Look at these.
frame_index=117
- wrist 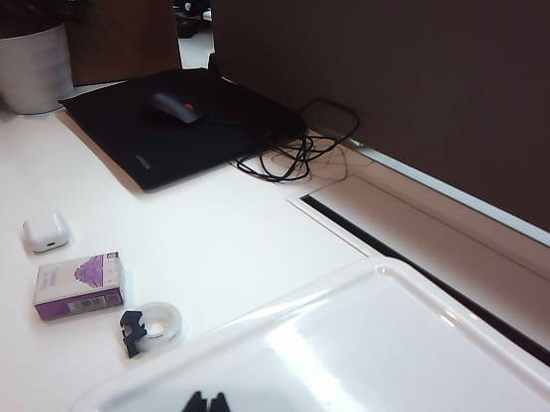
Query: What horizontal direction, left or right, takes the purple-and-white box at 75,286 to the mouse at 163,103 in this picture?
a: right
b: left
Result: a
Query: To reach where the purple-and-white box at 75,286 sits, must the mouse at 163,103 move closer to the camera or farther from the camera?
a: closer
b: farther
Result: a
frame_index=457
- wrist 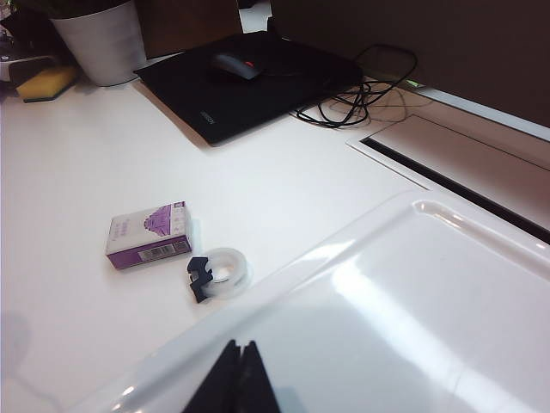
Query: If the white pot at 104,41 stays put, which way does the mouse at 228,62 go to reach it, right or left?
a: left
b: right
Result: a
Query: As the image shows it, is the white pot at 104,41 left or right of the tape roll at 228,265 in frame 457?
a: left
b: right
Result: a
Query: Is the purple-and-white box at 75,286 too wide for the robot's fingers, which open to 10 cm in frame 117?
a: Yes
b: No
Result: b
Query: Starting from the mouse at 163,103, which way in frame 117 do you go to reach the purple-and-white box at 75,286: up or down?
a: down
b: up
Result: a
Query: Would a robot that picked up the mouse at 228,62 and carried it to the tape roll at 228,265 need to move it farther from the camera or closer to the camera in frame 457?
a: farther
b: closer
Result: b
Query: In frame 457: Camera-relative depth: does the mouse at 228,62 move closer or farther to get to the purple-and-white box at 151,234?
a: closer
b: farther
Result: a
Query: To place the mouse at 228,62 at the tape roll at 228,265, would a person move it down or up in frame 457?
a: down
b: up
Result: a
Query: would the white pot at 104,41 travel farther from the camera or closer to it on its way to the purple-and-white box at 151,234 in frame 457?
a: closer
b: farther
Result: a
